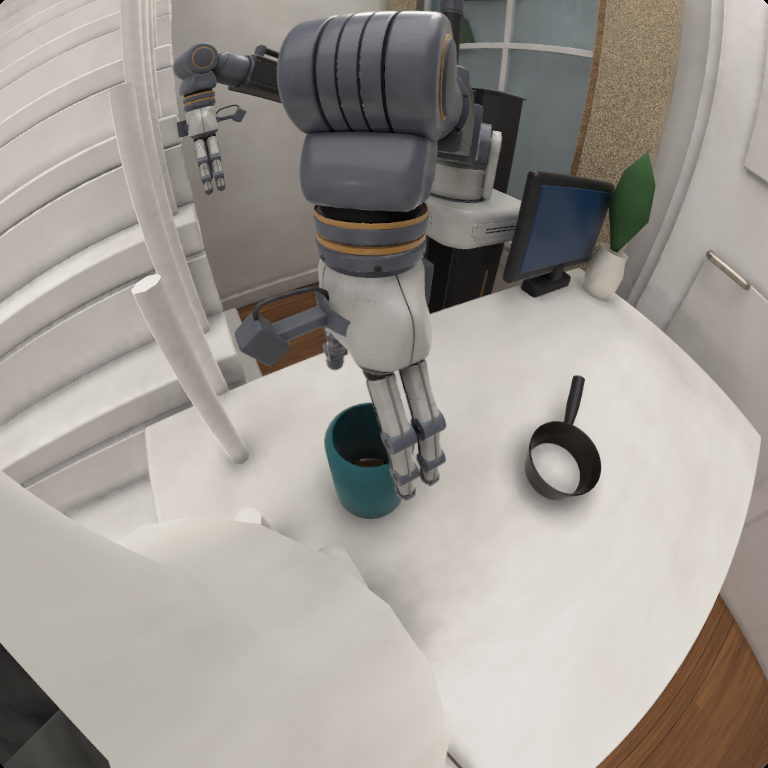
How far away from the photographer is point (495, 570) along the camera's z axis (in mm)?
336

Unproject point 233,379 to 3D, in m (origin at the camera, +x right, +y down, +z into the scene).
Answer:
(-0.278, -0.008, 0.558)

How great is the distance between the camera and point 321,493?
15.79 inches

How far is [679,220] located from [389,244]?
1.115 m

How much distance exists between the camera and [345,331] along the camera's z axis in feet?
0.577

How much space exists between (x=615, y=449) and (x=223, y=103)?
2015 millimetres

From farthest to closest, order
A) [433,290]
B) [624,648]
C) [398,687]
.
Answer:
[433,290] > [624,648] > [398,687]

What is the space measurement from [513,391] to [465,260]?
562 millimetres

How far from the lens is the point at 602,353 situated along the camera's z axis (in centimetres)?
60.2

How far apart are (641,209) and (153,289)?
0.928 m

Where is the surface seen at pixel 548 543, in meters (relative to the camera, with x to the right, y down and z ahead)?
(0.216, 0.210, 0.355)

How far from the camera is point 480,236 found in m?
0.615

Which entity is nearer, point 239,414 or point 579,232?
point 239,414

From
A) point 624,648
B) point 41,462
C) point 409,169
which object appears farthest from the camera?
point 41,462

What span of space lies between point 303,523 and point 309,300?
1822 mm

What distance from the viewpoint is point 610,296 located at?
735 millimetres

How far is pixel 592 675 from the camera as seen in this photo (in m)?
0.226

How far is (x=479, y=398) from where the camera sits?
1.680ft

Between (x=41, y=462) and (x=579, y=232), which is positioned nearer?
(x=41, y=462)

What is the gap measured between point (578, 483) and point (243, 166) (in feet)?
6.352

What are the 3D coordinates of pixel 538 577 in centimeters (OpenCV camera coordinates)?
(19.3, 24.2, 32.6)

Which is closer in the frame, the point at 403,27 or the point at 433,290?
the point at 403,27

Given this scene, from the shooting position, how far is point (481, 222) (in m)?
0.589
